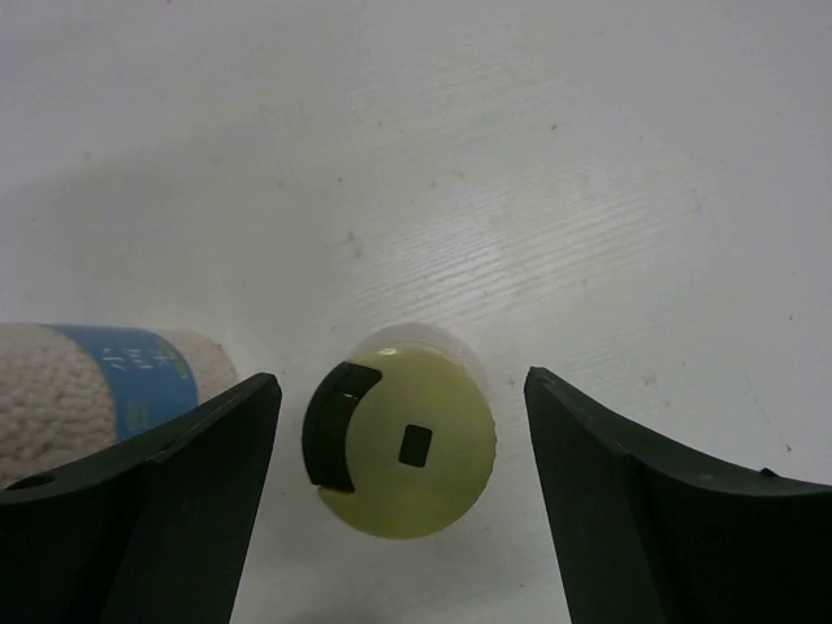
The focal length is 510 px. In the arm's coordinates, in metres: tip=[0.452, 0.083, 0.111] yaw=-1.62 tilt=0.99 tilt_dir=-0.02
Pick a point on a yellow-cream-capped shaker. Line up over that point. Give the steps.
Yellow-cream-capped shaker: pixel (403, 443)
Going straight down, the gripper lands at: (401, 382)
Offset right in the picture ~ 0.004 m
Offset up in the picture ~ -0.014 m
Picture right, in the arm's axes = (cos(yaw), sin(yaw)) = (cos(-1.62), sin(-1.62)) = (-0.049, -0.999)
Picture up, in the arm's axes = (-sin(yaw), cos(yaw)) = (0.999, -0.049)
Move = offset right * picture right + offset up * picture up = 0.004 * (-0.049, -0.999) + (-0.014) * (0.999, -0.049) = (-0.014, -0.003) m
Goal = tip + move = (0.452, 0.083) + (-0.014, -0.003) = (0.438, 0.080) m
Distance to move = sqrt((-0.014)**2 + (-0.003)**2) = 0.014 m
Lined up before the move (within 0.02 m)? 0.014 < 0.02, so yes
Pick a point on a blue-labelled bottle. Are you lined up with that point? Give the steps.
Blue-labelled bottle: pixel (92, 385)
Going straight down, the gripper lands at: (401, 382)
Offset right in the picture ~ -0.080 m
Offset up in the picture ~ 0.001 m
Picture right, in the arm's axes = (cos(yaw), sin(yaw)) = (cos(-1.62), sin(-1.62)) = (-0.049, -0.999)
Picture up, in the arm's axes = (-sin(yaw), cos(yaw)) = (0.999, -0.049)
Move = offset right * picture right + offset up * picture up = -0.080 * (-0.049, -0.999) + 0.001 * (0.999, -0.049) = (0.005, 0.080) m
Goal = tip + move = (0.452, 0.083) + (0.005, 0.080) = (0.457, 0.163) m
Distance to move = sqrt(0.005**2 + 0.080**2) = 0.080 m
Lined up (within 0.02 m)? 0.080 >= 0.02, so no
